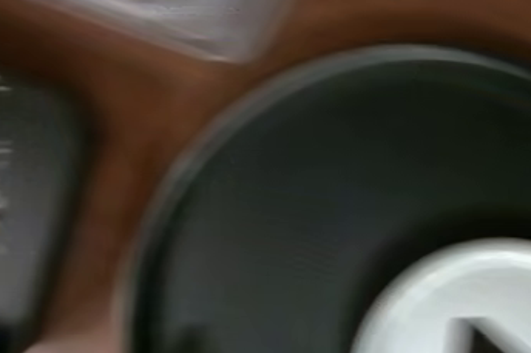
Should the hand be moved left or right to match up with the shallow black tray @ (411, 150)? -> Should be right.
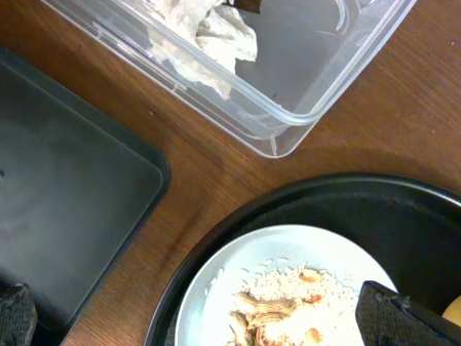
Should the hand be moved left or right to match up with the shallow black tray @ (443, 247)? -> Should be right.
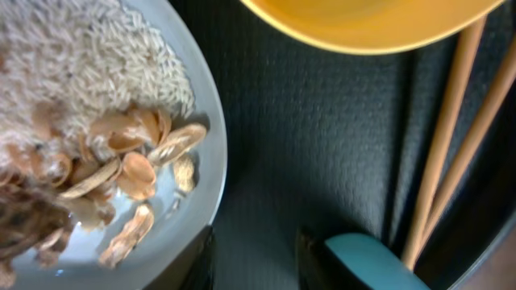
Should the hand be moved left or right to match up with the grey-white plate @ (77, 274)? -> Should be left.
